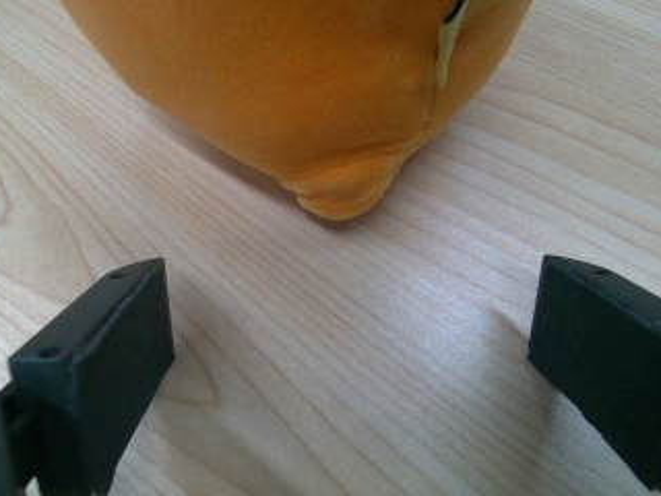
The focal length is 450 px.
1. distance camera the spot at pixel <348, 180>
98 millimetres
2. distance camera the spot at pixel <13, 135>
131 millimetres
3. distance camera the spot at pixel <17, 288>
108 millimetres
4. distance camera the spot at pixel <46, 122>
134 millimetres
5. distance camera the spot at pixel <83, 315>
64 millimetres
6. distance camera the spot at pixel <502, 459>
95 millimetres
7. How much distance lies between the spot at pixel <348, 180> and the spot at pixel <261, 317>, point to point?
38 millimetres
8. Find the distance between the spot at pixel <261, 317> and the camera.
107 millimetres
